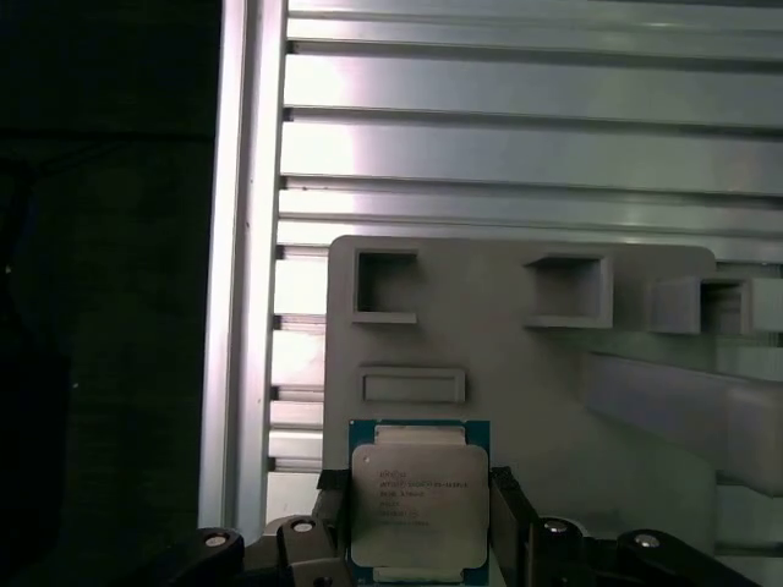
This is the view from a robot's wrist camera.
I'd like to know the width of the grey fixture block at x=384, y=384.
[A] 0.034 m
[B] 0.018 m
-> B
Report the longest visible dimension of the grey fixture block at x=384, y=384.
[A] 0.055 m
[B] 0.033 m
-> A
